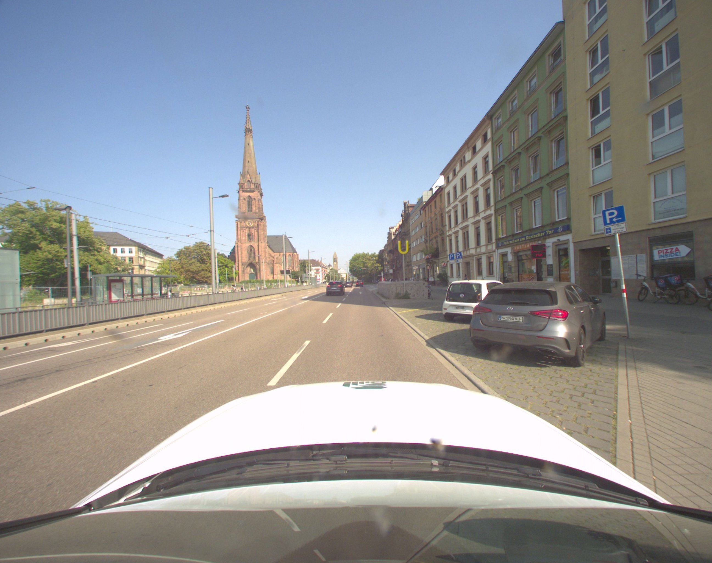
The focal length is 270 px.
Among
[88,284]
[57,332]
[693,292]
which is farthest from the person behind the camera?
[88,284]

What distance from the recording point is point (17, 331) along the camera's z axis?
853 centimetres

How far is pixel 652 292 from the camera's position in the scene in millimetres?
11690

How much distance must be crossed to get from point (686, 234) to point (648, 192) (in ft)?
8.07

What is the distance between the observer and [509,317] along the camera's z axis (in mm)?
4753

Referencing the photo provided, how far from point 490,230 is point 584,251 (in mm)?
11929

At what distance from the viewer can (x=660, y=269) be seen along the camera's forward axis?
12.3 m

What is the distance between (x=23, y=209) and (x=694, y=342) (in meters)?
88.9

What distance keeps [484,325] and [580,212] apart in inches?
632

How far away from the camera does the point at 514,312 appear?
470 centimetres

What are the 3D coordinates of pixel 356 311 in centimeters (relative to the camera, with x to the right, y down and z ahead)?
(-22, 155, 1313)

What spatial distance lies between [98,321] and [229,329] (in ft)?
23.6

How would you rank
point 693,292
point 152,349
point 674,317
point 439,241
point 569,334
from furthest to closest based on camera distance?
point 439,241 → point 693,292 → point 674,317 → point 152,349 → point 569,334

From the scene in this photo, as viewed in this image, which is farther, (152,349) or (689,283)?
(689,283)

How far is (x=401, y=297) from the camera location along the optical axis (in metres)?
20.5

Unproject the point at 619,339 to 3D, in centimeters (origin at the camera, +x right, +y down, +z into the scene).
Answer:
(610, 140, 629)

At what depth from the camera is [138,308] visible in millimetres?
13299

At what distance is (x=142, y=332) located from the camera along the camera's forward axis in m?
9.55

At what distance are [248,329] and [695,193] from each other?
58.0 ft

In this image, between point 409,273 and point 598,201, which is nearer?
point 598,201

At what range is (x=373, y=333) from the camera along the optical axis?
771 cm

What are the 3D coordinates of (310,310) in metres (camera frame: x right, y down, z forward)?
(-2.71, 1.61, 14.35)

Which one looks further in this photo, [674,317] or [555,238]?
[555,238]
